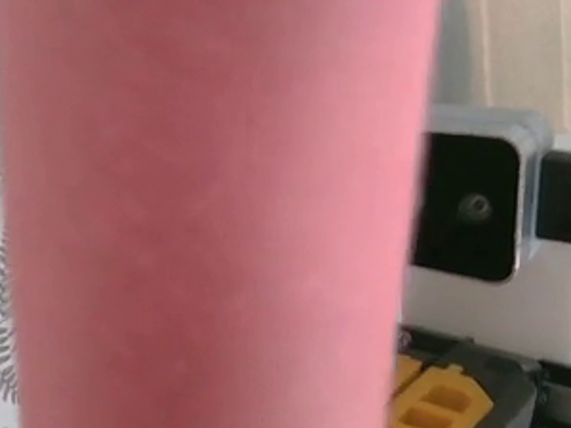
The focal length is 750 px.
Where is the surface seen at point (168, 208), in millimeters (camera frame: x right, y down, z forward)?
(-6, 0, 41)

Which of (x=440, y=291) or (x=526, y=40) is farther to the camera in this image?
(x=526, y=40)

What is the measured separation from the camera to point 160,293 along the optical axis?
0.137 ft

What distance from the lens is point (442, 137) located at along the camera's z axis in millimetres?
202

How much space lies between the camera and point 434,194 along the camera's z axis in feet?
0.681

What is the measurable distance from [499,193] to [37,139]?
0.171 metres

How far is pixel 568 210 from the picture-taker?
0.202 meters

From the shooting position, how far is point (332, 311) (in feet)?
0.148

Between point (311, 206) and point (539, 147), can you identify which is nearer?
point (311, 206)

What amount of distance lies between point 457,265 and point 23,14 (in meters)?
0.181

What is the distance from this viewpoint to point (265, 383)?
44 millimetres

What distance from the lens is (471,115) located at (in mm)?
210

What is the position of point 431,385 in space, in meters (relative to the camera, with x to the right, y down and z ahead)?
(0.035, 0.042, 0.186)

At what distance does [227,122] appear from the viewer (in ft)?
0.133

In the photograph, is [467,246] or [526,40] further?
[526,40]

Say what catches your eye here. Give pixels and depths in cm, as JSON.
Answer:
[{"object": "paper", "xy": [223, 204], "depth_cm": 4.1}]
